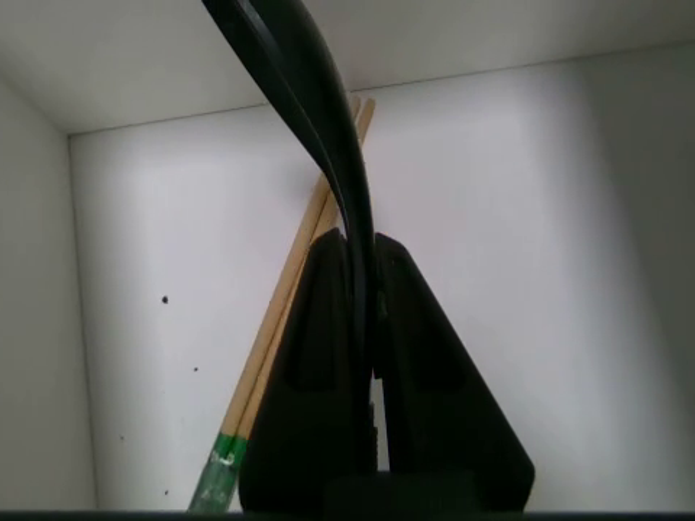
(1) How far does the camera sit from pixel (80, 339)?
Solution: Approximately 19.5 cm.
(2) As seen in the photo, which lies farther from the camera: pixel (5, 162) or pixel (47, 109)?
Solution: Pixel (47, 109).
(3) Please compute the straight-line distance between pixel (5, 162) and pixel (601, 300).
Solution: Approximately 22.4 cm.
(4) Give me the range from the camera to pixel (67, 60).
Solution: Approximately 16.7 cm.
